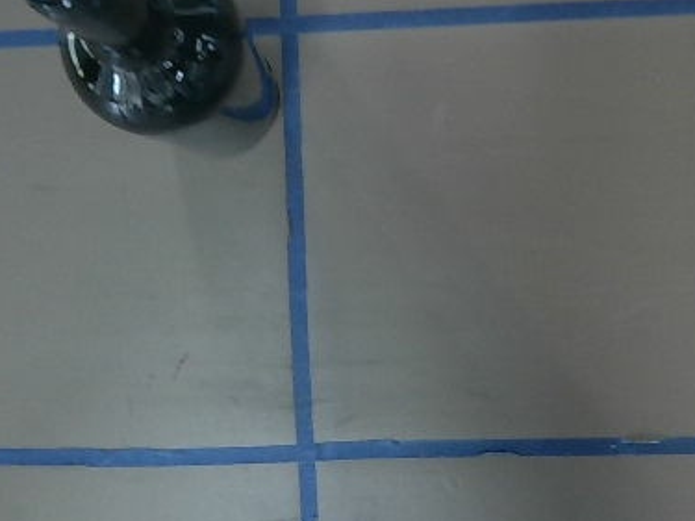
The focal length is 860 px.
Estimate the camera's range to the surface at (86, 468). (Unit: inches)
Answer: 19.5
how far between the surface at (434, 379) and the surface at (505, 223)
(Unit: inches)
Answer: 3.8
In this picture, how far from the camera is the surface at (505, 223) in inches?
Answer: 18.9
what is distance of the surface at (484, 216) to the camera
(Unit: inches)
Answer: 18.9
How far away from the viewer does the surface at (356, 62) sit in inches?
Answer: 18.8
